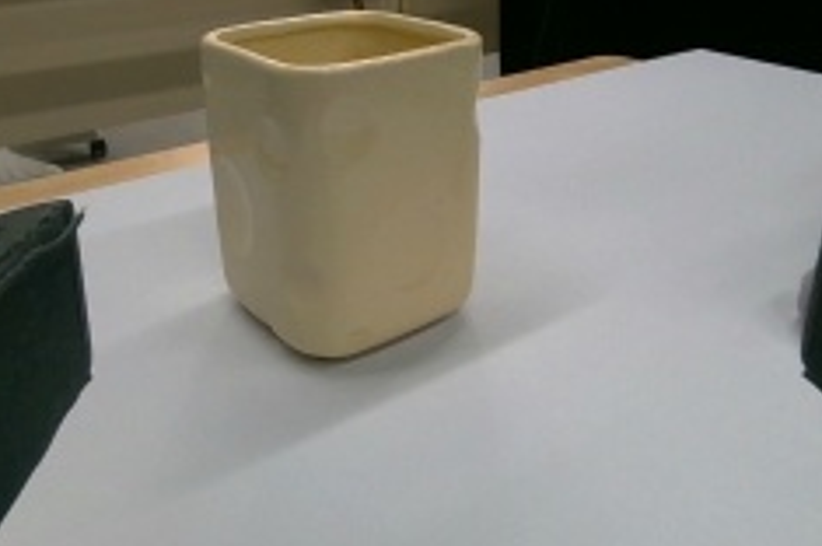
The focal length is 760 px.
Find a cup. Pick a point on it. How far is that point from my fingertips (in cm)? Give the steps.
Where the fingertips would meet: pixel (426, 232), depth ≈ 11.4 cm
Cup: pixel (341, 89), depth ≈ 23.0 cm
Forward = object depth − fingertip depth = 23.0 − 11.4 = 11.6 cm
Right of the fingertips ≈ -1.6 cm
Down from the fingertips ≈ -3.5 cm
Total distance = √(forward² + right² + down²) = √(11.6² + (-1.6)² + (-3.5)²) = 12.2 cm
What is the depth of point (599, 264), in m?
0.339
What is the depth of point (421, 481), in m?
0.221
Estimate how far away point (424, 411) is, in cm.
24.9
